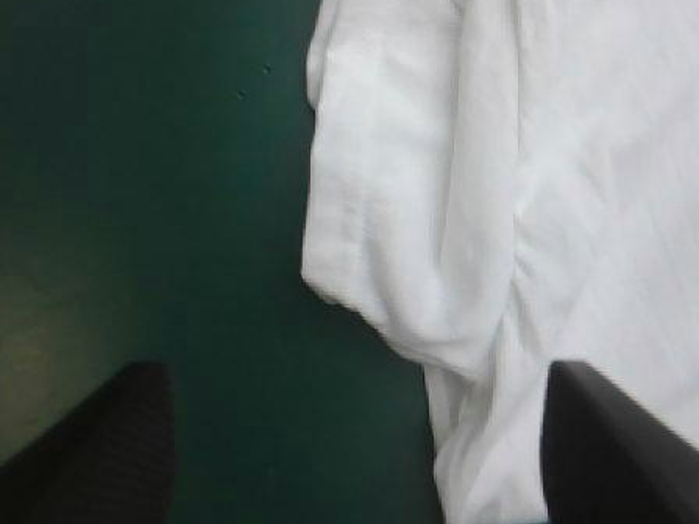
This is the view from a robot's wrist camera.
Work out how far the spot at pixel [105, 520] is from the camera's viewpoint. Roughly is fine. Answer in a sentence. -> The distance from the camera to the spot at pixel [105, 520] comes out to 9 cm.
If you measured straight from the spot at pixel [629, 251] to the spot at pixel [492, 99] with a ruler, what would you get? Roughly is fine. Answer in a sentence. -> distance from the spot at pixel [629, 251] to the spot at pixel [492, 99] is roughly 7 cm
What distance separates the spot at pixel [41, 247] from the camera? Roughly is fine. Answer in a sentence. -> Along the camera's viewing axis, the spot at pixel [41, 247] is 27 cm out.
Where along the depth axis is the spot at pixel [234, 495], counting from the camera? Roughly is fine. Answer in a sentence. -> In this image, the depth of the spot at pixel [234, 495] is roughly 28 cm.
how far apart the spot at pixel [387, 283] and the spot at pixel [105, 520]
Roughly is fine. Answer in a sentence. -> The vector from the spot at pixel [387, 283] to the spot at pixel [105, 520] has a length of 17 cm.
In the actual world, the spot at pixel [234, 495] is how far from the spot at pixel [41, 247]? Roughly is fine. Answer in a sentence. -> The segment joining the spot at pixel [234, 495] and the spot at pixel [41, 247] has a length of 11 cm.
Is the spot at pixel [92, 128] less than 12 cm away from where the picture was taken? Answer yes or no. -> No
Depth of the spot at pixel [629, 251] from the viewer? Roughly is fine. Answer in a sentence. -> The image puts the spot at pixel [629, 251] at a depth of 27 cm.
